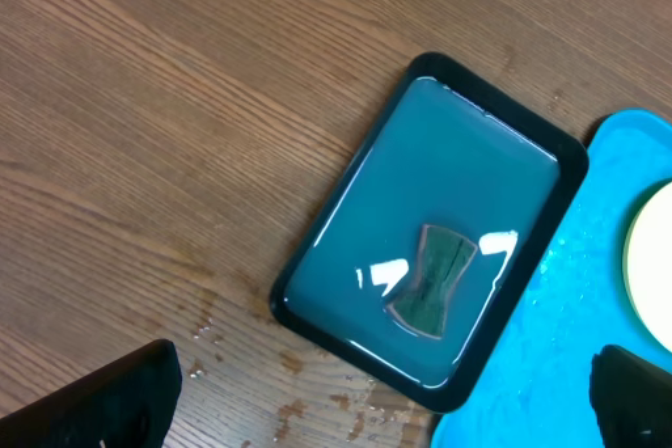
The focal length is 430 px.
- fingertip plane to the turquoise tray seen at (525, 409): 8.0 inches
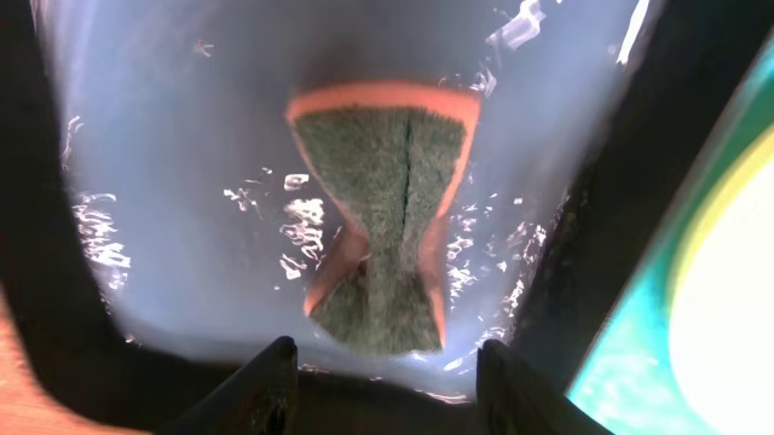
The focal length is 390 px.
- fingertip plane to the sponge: 1.2 inches
